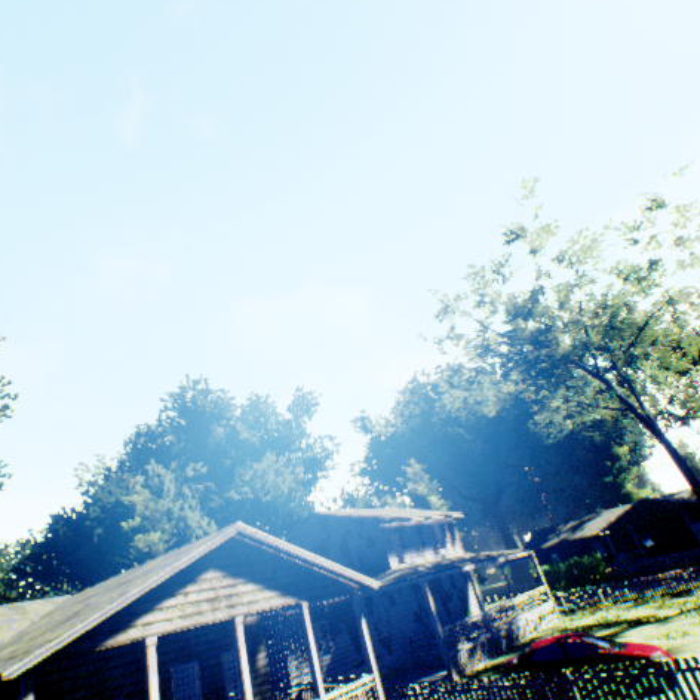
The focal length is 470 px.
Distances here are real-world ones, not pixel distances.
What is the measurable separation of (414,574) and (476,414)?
198 feet

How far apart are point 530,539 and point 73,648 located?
2594 inches

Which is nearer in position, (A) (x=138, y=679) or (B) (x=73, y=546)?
(A) (x=138, y=679)

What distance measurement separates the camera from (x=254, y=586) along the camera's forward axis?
12.8 metres

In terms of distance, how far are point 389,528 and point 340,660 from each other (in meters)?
9.65

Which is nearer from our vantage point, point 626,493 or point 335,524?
point 335,524

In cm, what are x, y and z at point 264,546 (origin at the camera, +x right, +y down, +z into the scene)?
(-258, 589, 1370)

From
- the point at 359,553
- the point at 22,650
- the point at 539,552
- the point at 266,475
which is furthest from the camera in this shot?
the point at 539,552

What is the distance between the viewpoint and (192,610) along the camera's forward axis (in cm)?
1105

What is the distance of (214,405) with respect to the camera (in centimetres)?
4918

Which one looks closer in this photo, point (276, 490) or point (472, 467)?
point (276, 490)

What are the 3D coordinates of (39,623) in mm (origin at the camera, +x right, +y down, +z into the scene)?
(-8966, 7939, 12565)

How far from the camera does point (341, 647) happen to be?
77.7 ft

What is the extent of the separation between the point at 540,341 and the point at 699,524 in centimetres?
3782

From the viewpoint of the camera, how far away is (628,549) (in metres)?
56.6

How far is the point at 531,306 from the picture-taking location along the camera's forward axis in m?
29.5

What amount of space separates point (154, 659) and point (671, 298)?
1162 inches

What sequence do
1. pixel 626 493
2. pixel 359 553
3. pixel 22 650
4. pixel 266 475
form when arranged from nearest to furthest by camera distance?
pixel 22 650 → pixel 359 553 → pixel 266 475 → pixel 626 493

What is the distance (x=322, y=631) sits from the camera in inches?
930

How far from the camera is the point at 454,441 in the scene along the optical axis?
3034 inches

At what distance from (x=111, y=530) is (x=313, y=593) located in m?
32.4

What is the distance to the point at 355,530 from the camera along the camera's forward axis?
32.0m

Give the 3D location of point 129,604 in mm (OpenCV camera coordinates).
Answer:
(-4959, 5745, 10003)
